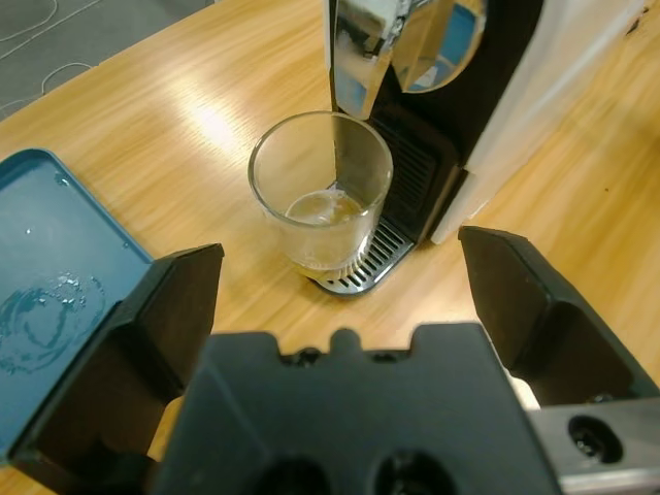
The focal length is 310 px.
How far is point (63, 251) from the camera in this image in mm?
249

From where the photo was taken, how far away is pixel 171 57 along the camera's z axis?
34.6cm

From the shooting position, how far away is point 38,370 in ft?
0.700

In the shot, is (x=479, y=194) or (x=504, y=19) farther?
(x=479, y=194)

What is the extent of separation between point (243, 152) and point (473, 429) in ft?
1.001

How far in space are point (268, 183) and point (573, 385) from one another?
0.157 meters

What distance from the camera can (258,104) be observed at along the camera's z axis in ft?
1.046

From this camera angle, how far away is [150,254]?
252mm

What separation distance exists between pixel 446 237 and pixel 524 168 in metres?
0.120

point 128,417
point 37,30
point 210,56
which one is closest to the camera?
point 128,417

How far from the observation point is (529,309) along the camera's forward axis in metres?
0.079

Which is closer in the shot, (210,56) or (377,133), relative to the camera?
(377,133)

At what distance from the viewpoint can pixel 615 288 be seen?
0.244 metres

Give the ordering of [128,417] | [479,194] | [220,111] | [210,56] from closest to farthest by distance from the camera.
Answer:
[128,417], [479,194], [220,111], [210,56]

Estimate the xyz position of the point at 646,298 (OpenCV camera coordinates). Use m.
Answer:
(0.249, 0.025, 0.241)

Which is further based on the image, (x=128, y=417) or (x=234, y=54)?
(x=234, y=54)

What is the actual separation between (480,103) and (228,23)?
0.392 meters

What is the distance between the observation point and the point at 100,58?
145.2 cm

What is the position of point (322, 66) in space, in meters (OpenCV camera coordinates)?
(-0.016, -0.225, 0.342)

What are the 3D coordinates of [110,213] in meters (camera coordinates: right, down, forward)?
(-0.197, -0.046, 0.265)

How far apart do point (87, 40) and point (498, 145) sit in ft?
7.279

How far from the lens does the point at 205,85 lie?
1.079 feet
